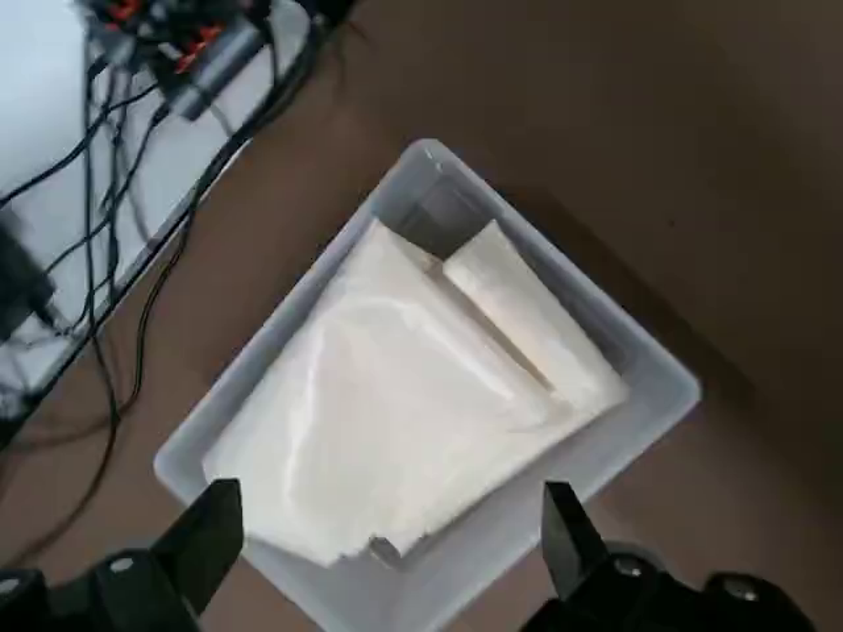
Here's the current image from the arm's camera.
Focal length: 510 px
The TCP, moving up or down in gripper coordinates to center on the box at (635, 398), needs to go 3.3 cm down.
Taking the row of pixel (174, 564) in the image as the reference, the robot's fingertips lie above it.
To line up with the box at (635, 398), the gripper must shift right.
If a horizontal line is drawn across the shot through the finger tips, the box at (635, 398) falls above it.
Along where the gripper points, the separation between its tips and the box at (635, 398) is 22.2 cm.
